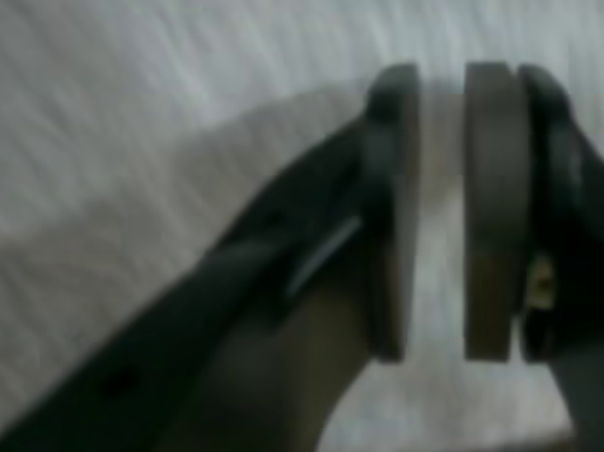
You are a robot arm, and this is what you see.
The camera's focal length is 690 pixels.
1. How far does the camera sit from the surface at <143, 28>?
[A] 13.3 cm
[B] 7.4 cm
A
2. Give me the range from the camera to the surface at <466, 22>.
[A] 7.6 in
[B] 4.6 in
B
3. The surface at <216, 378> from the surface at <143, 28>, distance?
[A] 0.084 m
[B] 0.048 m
A
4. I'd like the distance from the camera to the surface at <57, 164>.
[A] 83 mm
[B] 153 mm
B
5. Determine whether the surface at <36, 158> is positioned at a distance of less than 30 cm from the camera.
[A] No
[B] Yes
B
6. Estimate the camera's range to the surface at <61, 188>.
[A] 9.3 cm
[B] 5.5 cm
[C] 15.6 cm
C
